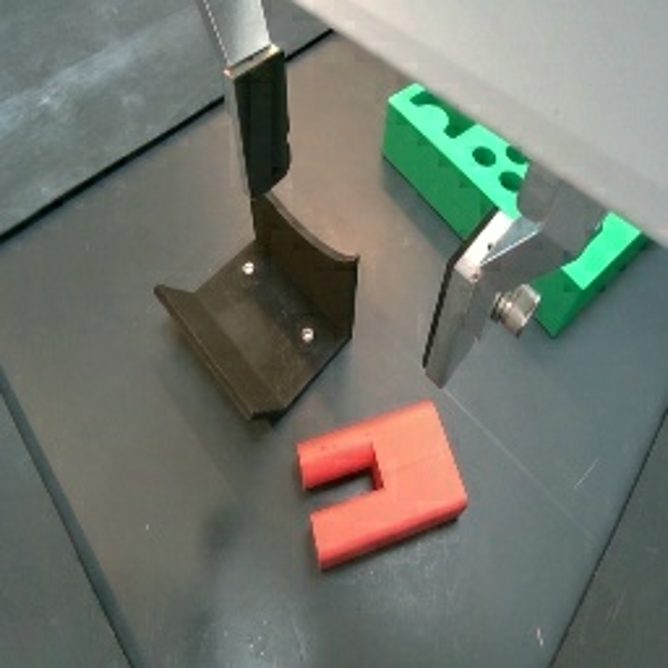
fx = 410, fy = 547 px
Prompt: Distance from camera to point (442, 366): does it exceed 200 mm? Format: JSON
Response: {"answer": false}

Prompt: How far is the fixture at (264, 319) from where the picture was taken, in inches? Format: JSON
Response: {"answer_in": 13.5}

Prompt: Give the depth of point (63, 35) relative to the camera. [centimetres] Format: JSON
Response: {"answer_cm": 40.6}

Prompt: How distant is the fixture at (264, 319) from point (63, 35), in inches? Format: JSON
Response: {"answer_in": 12.2}

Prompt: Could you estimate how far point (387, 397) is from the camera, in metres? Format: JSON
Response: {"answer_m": 0.320}

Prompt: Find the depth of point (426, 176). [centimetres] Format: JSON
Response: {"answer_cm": 40.5}

